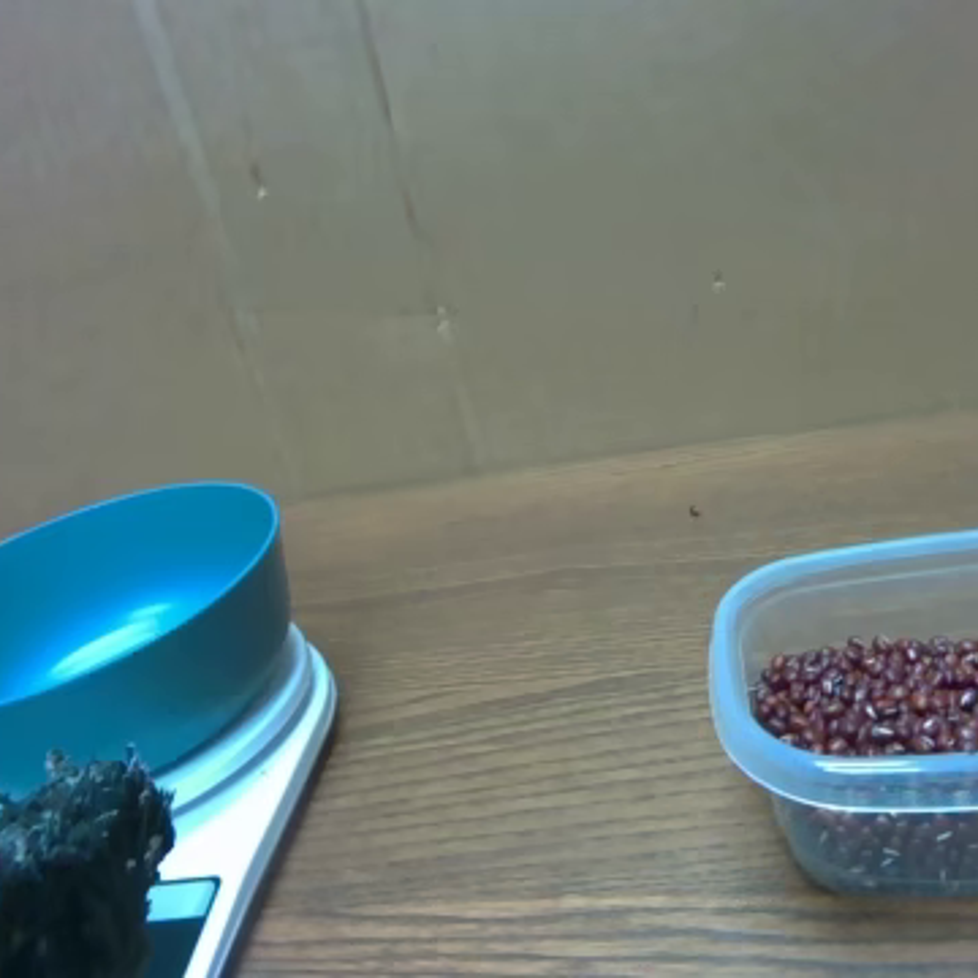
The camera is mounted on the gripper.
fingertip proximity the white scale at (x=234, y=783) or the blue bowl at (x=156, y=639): The blue bowl.
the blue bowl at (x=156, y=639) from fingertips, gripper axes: 0.158 m left, then 0.106 m down, then 0.184 m forward.
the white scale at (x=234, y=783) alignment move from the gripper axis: 0.148 m left, then 0.182 m down.
